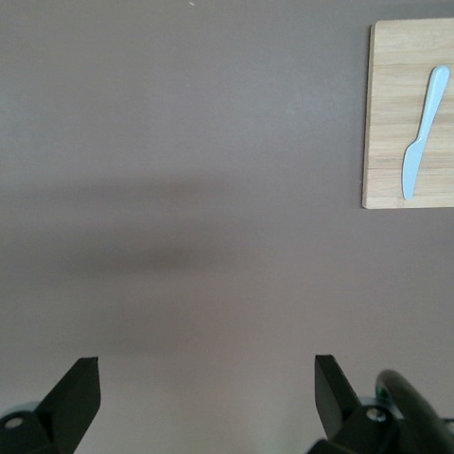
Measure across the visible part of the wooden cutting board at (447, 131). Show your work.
True span ≈ 24.1 cm
Edges: (447, 19), (447, 206)
Span in the image = 206 − 19 = 187 px
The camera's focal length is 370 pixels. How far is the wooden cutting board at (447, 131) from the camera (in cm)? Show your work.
Distance from the camera = focal length × true span ÷ span in the image = 370 × 24.1 ÷ 187 = 47.7 cm
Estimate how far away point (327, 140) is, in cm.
50.1
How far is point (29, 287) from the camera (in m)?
0.553
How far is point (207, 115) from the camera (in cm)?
49.4
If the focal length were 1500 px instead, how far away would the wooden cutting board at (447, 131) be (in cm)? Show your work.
Distance from the camera = focal length × true span ÷ span in the image = 1500 × 24.1 ÷ 187 = 193.3 cm
